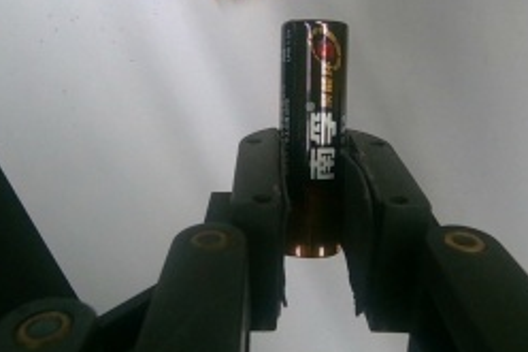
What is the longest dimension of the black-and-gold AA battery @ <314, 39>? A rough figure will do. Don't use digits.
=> Five centimetres.
